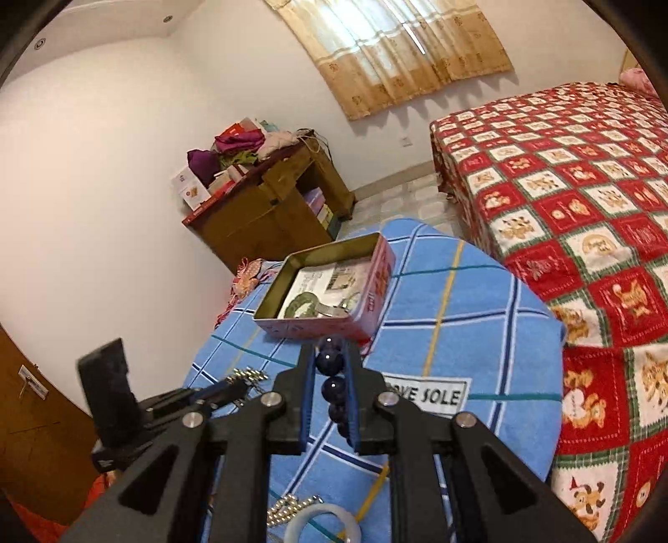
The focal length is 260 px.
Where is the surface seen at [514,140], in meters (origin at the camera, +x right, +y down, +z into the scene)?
(0.483, -0.370, 0.442)

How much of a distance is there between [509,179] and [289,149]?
145.2 cm

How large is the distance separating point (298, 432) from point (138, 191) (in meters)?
1.634

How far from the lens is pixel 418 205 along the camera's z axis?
169.4 cm

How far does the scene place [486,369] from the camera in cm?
17.5

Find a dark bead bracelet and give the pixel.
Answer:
[331,386]

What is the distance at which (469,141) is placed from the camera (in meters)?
0.586

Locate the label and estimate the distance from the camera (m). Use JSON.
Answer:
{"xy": [430, 395], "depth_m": 0.200}

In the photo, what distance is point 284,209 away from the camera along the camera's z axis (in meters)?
1.318

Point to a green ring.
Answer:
[303, 305]

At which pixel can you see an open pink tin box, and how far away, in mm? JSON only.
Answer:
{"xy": [376, 288], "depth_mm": 314}

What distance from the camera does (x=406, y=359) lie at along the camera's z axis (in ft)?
0.805

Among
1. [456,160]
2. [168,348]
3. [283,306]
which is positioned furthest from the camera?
[168,348]

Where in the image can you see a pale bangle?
[321, 525]

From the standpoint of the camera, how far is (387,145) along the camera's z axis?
1912mm

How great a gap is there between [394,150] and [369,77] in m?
0.683

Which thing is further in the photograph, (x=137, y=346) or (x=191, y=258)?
(x=191, y=258)

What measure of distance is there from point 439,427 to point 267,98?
8.090 ft

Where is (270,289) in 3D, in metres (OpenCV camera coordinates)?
(-0.097, 0.008, 0.438)

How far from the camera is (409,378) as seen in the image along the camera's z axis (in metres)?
0.228

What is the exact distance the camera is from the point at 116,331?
90.4 centimetres

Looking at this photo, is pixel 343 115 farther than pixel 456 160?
Yes
